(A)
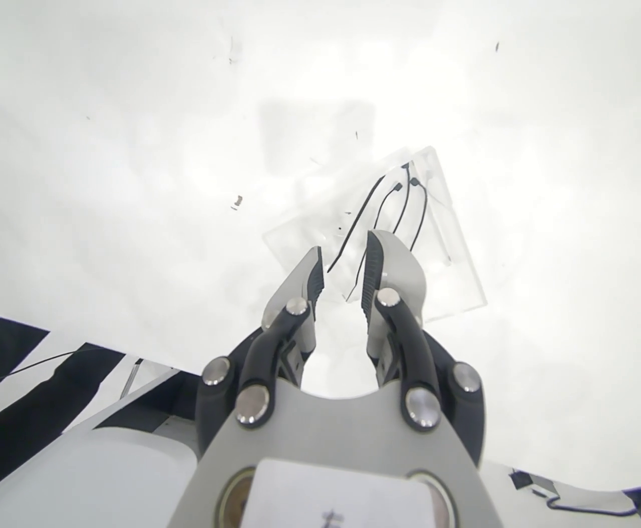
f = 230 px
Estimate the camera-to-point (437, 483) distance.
about 4.5 centimetres
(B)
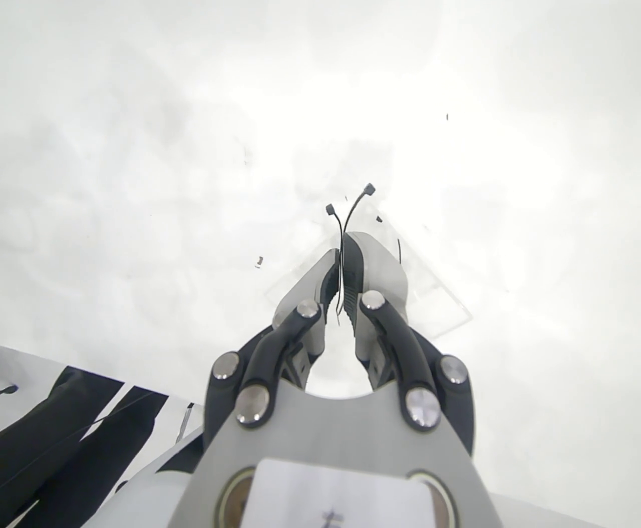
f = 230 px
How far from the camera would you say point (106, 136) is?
about 17.0 centimetres
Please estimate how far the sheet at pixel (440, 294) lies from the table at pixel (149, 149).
about 24.6 centimetres
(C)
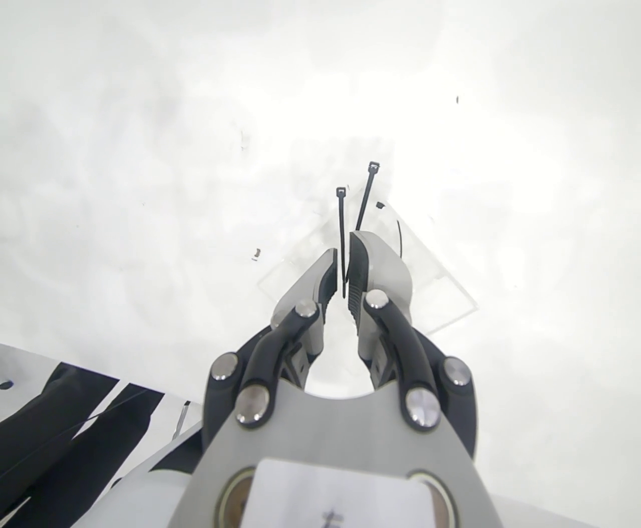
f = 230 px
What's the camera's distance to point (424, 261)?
about 15.8 centimetres
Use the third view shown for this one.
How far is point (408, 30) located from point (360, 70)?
about 3.0 centimetres
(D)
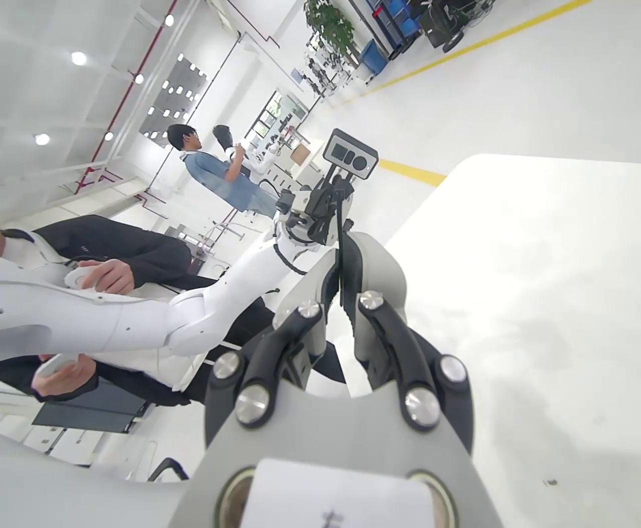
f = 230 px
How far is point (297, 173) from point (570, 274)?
about 263.0 centimetres
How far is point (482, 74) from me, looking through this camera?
about 194.9 centimetres
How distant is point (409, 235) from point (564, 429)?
about 41.1 centimetres
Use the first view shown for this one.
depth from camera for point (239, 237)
about 16.3 centimetres
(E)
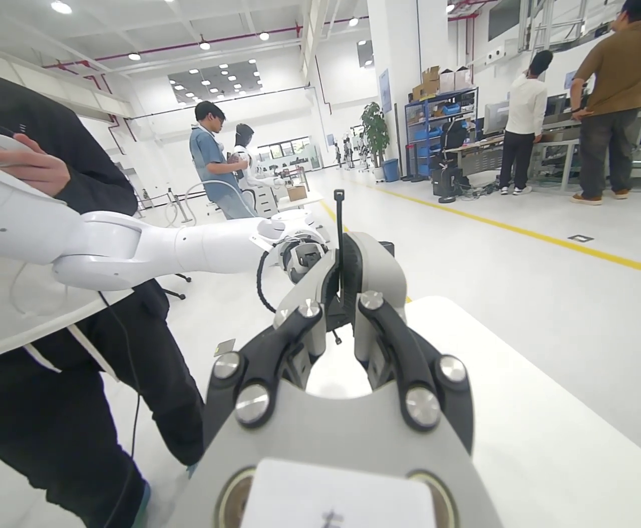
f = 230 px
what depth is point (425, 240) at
about 244.2 centimetres
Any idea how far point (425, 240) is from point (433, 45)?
about 407.3 centimetres
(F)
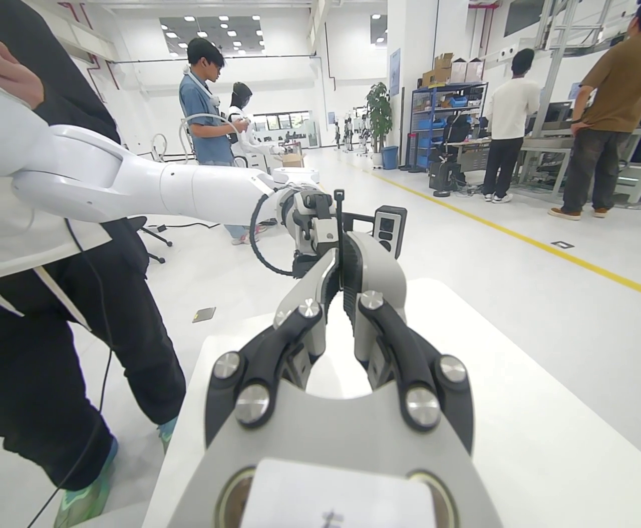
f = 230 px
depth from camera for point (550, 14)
about 273.8 centimetres
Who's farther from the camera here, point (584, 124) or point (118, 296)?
point (584, 124)
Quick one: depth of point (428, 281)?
about 61.7 centimetres
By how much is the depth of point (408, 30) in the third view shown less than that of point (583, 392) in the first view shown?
8.2 centimetres
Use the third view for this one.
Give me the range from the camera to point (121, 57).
about 14.5 centimetres
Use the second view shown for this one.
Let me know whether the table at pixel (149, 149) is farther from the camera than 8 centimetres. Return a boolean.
true
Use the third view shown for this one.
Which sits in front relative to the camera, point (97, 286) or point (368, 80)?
point (368, 80)
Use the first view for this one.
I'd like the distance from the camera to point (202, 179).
about 14.7 centimetres
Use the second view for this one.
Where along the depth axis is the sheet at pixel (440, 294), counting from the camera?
about 16.9 centimetres
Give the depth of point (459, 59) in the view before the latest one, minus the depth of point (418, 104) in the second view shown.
579.1 centimetres
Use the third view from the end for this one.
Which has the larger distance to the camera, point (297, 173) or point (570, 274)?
point (297, 173)
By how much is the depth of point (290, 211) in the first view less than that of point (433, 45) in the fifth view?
396.2 centimetres
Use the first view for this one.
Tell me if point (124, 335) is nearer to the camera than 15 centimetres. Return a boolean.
false
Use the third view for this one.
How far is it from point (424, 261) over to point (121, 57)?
about 24.3 centimetres
